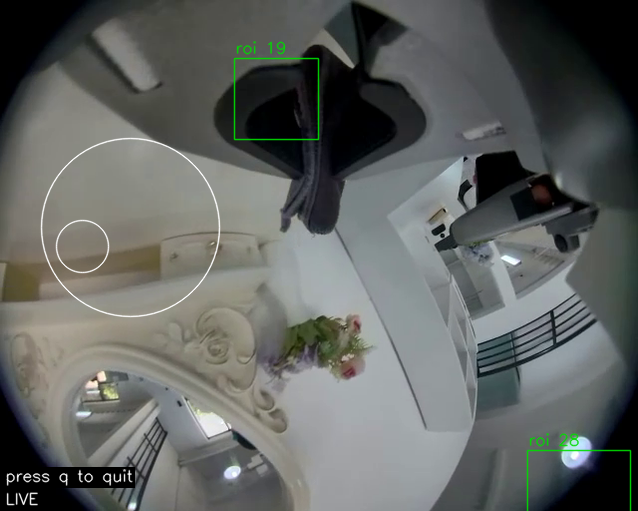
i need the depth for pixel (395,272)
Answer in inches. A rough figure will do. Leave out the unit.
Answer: 22
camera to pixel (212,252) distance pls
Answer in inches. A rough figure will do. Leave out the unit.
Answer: 8
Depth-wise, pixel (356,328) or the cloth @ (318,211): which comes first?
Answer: cloth @ (318,211)
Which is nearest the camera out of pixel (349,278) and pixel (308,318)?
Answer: pixel (308,318)
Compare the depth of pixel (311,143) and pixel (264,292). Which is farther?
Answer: pixel (264,292)
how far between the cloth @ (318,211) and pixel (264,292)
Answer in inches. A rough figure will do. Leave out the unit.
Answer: 13
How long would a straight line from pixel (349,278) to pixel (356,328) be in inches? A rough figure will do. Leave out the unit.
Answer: 14
